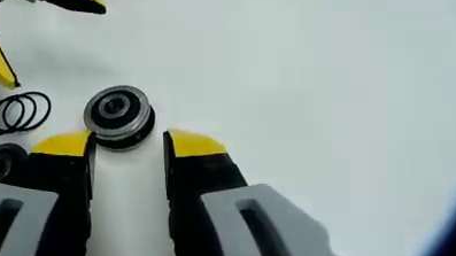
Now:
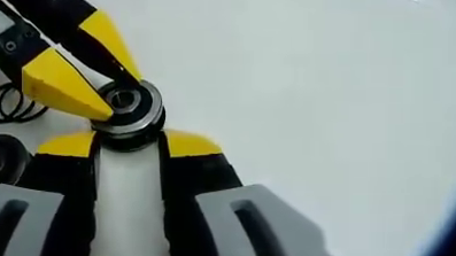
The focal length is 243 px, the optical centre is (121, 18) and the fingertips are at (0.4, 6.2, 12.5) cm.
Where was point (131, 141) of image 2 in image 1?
[124, 141]
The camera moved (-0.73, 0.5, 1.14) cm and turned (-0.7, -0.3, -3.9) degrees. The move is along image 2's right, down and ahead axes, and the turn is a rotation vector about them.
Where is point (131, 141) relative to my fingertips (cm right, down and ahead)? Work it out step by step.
Match in image 1: (124, 141)
Lens distortion: too large to triangulate
Depth: about 11.4 cm
Right of the camera: about 0.5 cm
Down from the camera: about 6.3 cm
Offset = (right, down, depth) - fingertips = (0.5, 6.3, 11.4) - (0.4, 6.2, 12.5) = (0.1, 0.1, -1.1) cm
If I closed now, would that point be between the fingertips? yes
